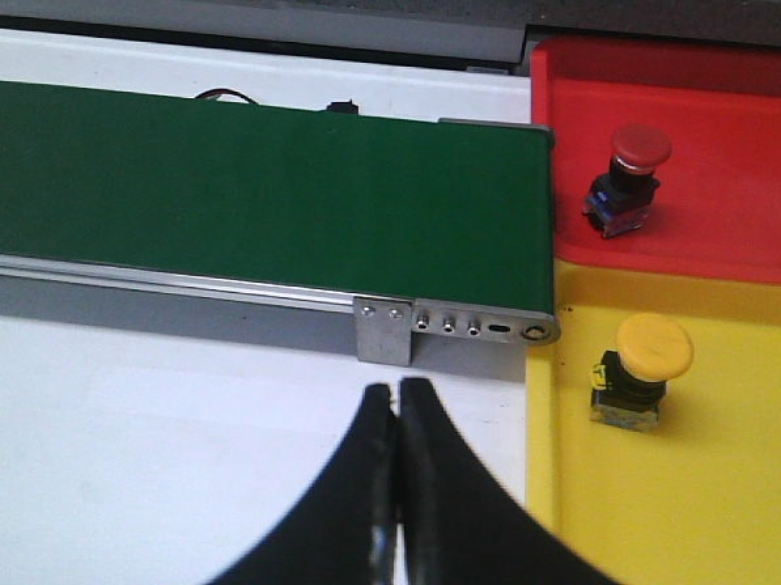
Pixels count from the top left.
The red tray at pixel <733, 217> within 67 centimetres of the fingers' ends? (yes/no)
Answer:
yes
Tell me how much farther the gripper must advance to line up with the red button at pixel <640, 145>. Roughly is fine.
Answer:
The approach-axis offset between the TCP and the red button at pixel <640, 145> is 32 centimetres.
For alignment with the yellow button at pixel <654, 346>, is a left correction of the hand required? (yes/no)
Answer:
no
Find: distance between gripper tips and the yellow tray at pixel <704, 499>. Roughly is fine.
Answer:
The distance separating the yellow tray at pixel <704, 499> from the fingertips is 30 centimetres.
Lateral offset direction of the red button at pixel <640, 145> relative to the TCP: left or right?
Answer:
For alignment with the red button at pixel <640, 145>, the direction of travel is right.
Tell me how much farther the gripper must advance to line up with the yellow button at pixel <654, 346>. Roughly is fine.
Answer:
Ignoring sideways offset, the yellow button at pixel <654, 346> is ahead of the fingertips along the tool axis by 19 centimetres.
